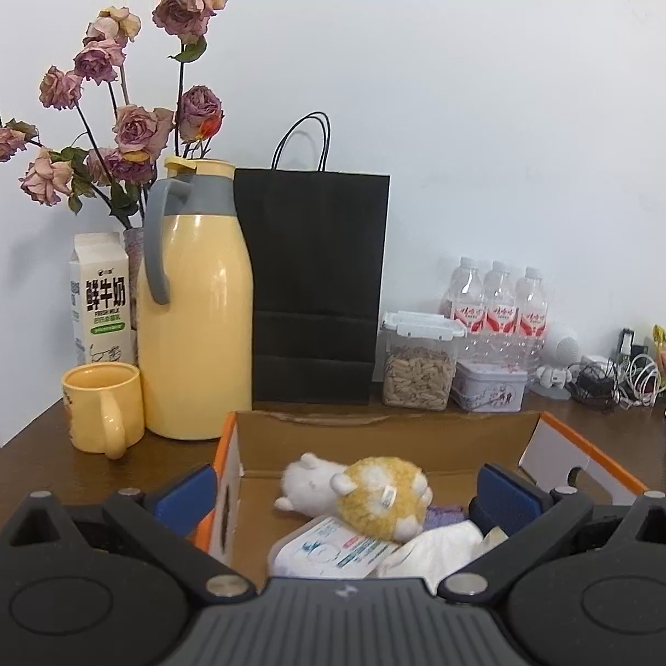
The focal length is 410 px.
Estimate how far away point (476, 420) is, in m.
0.40
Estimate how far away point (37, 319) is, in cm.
61.8
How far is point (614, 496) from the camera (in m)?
0.29
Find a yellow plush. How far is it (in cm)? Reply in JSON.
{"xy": [385, 495], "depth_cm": 23.7}
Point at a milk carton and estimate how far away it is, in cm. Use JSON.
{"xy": [99, 262], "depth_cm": 45.0}
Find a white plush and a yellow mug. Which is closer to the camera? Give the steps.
White plush: pixel (310, 495), depth ~ 30.3 cm
Yellow mug: pixel (103, 401), depth ~ 35.5 cm
Compare the depths: 30.3 < 35.5
Closer: white plush
